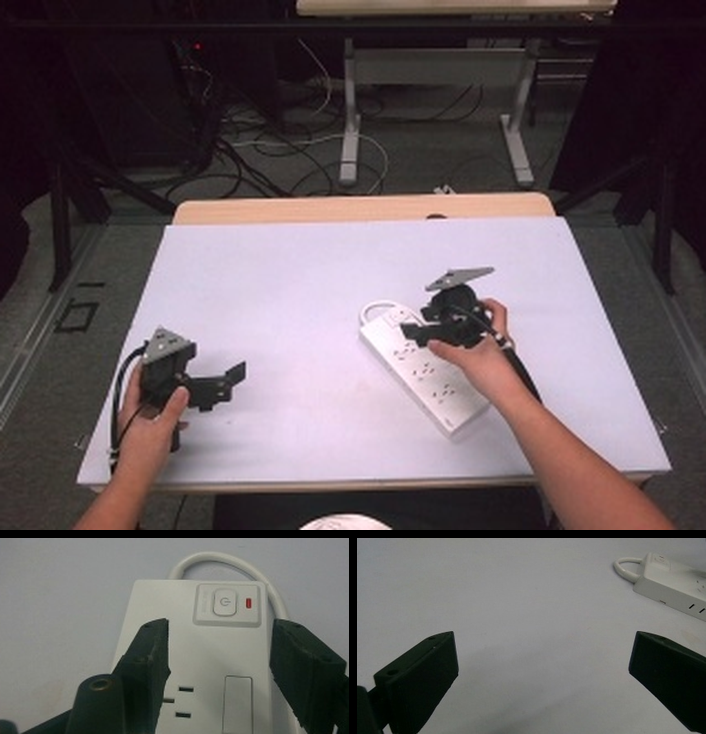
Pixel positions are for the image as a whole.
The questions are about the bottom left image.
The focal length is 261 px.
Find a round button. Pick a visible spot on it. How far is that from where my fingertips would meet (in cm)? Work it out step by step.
Where the fingertips would meet: at (217, 638), depth ≈ 11.2 cm
Round button: at (222, 604), depth ≈ 15.3 cm
Ahead = object depth - fingertip depth = 15.3 - 11.2 = 4.1 cm
Right of the fingertips ≈ 0.6 cm
Down from the fingertips ≈ -1.8 cm
Distance = √(ahead² + right² + down²) = √(4.1² + 0.6² + (-1.8)²) = 4.5 cm
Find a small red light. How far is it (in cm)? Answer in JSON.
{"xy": [250, 604], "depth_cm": 15.1}
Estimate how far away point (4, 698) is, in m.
0.166
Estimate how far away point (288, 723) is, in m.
0.141
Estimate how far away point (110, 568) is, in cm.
21.2
